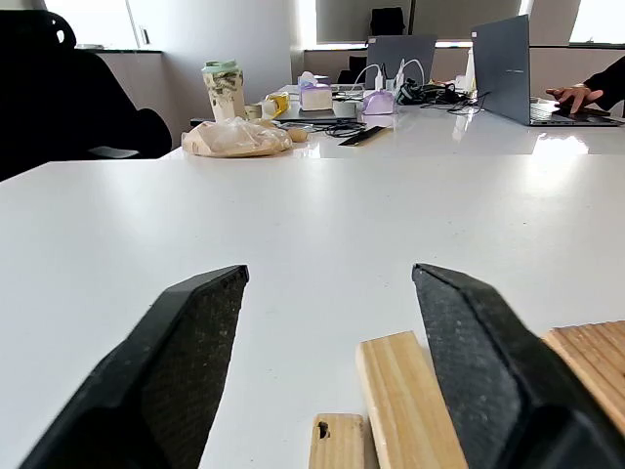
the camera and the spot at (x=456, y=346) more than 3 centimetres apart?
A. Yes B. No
A
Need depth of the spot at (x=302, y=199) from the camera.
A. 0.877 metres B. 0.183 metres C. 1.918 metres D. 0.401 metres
D
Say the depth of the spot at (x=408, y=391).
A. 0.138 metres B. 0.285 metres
A
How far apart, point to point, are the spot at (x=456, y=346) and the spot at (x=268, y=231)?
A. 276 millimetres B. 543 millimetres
A
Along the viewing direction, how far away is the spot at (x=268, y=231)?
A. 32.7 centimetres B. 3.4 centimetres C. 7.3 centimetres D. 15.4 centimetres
A
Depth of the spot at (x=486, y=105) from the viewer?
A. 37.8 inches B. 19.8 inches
A
